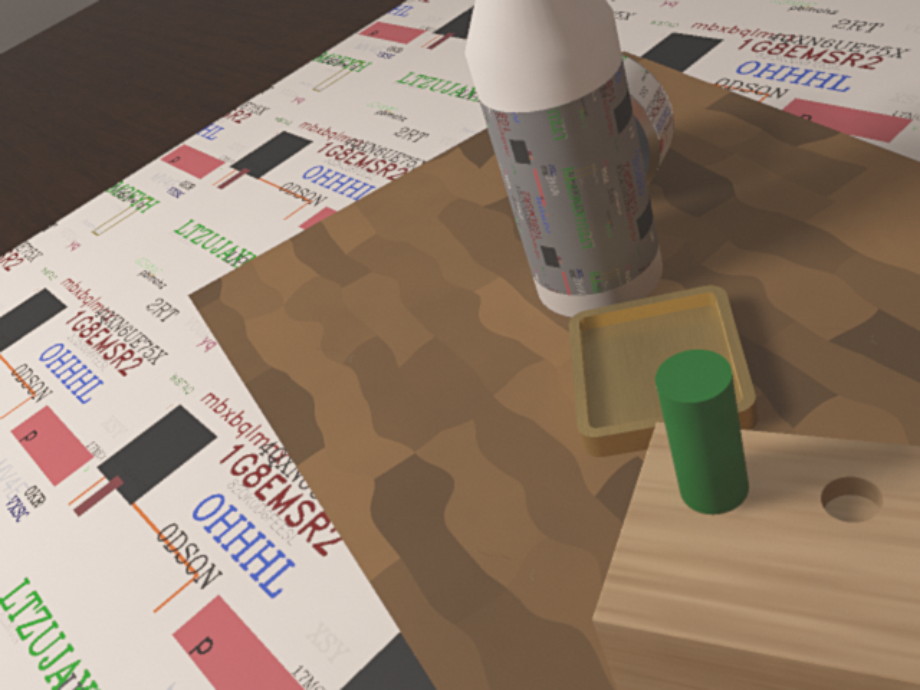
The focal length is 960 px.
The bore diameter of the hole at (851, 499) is 18mm.
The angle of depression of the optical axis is 39 deg.
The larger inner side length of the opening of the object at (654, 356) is 75mm.
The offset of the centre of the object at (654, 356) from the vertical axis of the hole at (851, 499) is 140mm.
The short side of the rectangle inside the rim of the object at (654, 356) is 65mm.
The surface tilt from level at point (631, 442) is 90 deg.
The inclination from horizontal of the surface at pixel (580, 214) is 90 deg.
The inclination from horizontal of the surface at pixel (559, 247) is 90 deg.
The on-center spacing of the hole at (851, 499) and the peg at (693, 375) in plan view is 41mm.
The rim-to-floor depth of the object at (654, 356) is 8mm.
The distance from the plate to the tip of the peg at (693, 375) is 51mm.
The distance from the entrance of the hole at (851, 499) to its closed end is 9mm.
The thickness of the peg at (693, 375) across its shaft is 22mm.
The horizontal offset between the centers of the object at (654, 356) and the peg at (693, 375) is 118mm.
